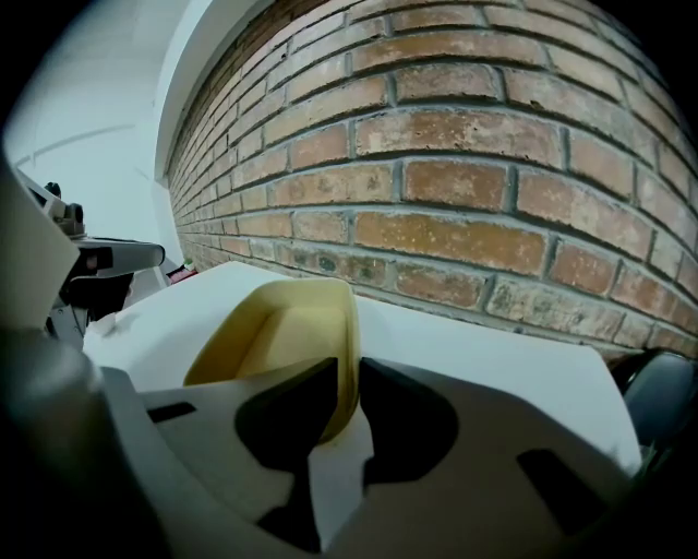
1. How far is the surface at (286, 381) to the container at (273, 326)?
distance from the surface at (286, 381) to the container at (273, 326) is roughly 12.0 cm
2. I want to know how far the container at (273, 326) is from the camera.
The distance between the lens and the container at (273, 326) is 17.6 cm.
3. is the surface at (288, 313) further away than 10 cm from cam
(yes/no)
Yes.
4. Estimate depth: the surface at (310, 140).
In this image, the depth of the surface at (310, 140) is roughly 19.4 cm.
5. Straight-line distance, the surface at (371, 186) to the surface at (289, 222)?
The vector from the surface at (371, 186) to the surface at (289, 222) has a length of 16.1 cm.
6. Report the depth value at the surface at (286, 381).
Relative to the camera, the surface at (286, 381) sits at a depth of 7.0 cm.
